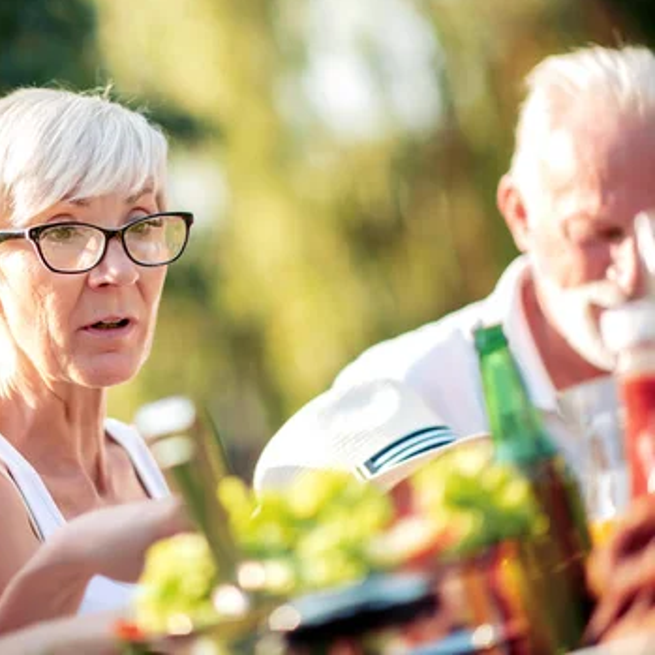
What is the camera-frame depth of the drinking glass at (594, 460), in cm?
161.9
